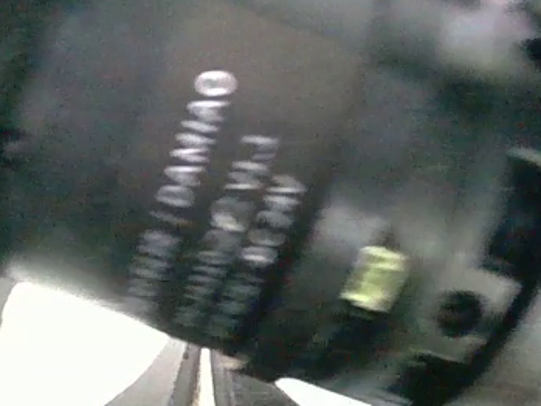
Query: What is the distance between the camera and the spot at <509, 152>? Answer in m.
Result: 0.071 m
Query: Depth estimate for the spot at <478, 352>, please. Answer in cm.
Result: 7.6 cm
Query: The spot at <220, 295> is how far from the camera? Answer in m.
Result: 0.072 m
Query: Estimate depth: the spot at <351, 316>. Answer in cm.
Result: 7.2 cm
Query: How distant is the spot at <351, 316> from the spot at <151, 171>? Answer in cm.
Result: 2.6 cm
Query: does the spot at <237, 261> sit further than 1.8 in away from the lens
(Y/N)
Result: Y
